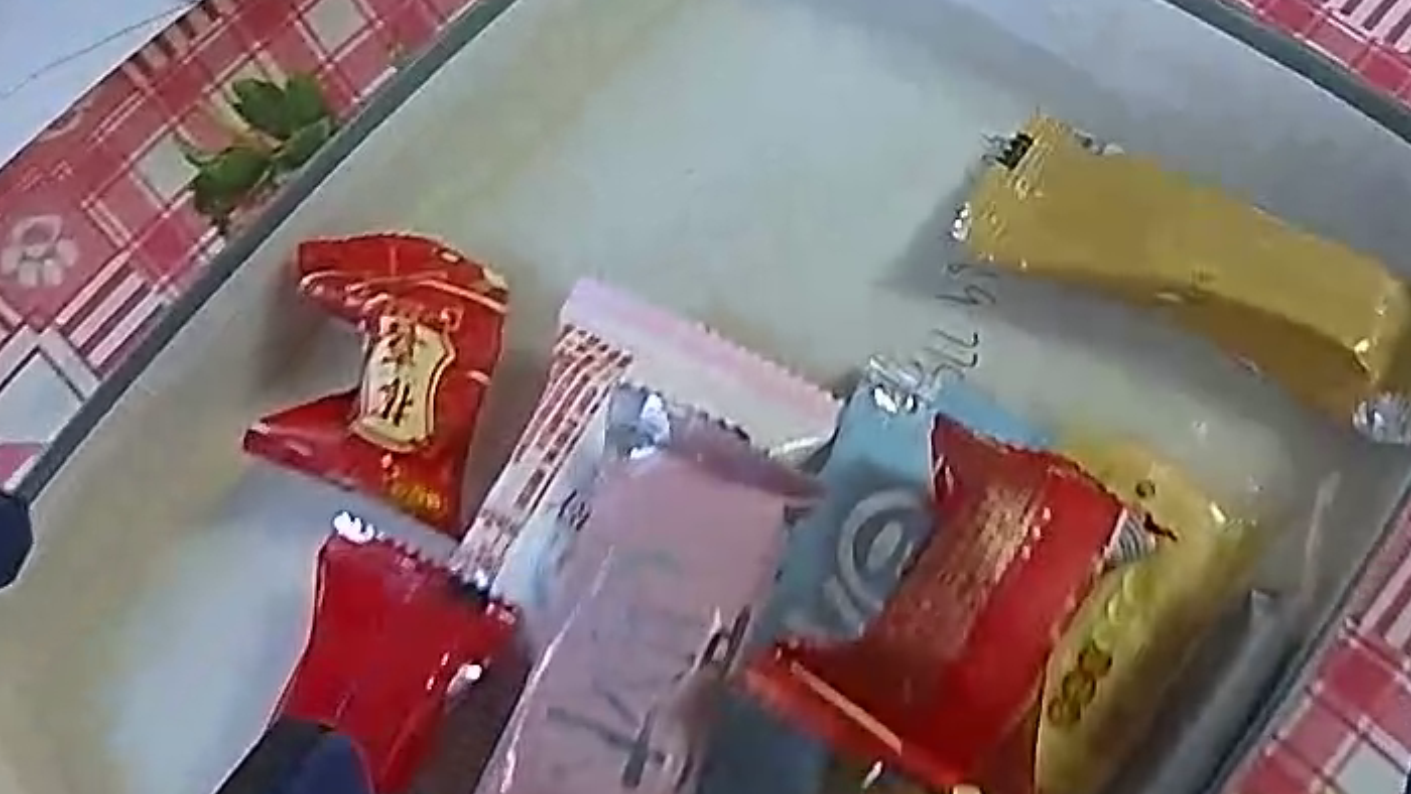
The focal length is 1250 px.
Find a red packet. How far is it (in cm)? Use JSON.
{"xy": [940, 682], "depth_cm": 17.2}
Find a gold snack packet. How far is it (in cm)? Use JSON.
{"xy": [1287, 299], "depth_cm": 22.0}
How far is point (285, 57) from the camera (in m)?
0.256
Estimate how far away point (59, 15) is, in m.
1.130
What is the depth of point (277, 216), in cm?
23.1
